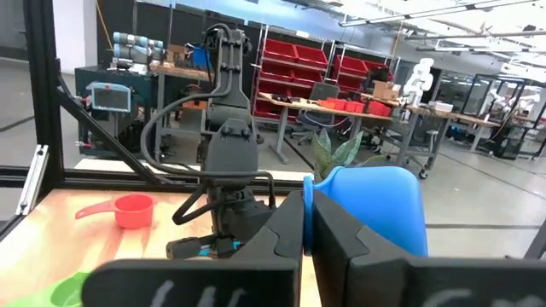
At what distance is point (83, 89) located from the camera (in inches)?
88.41

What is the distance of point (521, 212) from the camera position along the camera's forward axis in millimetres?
3157

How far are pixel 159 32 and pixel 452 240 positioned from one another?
439.2 centimetres

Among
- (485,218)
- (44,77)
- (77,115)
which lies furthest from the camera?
(485,218)

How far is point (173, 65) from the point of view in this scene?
266.7cm

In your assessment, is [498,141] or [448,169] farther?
[498,141]

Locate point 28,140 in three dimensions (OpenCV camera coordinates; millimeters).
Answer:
(-2451, -145, 2722)

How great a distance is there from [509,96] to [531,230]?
10.477ft

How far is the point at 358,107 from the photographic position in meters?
3.439

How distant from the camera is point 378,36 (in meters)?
4.997

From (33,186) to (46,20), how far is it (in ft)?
1.064

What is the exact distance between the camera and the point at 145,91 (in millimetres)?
2405

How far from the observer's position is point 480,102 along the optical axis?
4.962 meters

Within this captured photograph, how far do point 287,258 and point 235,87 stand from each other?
387mm

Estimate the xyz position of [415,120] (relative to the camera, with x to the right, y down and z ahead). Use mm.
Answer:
(1728, -416, 3339)

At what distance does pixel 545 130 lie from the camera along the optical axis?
4806 millimetres
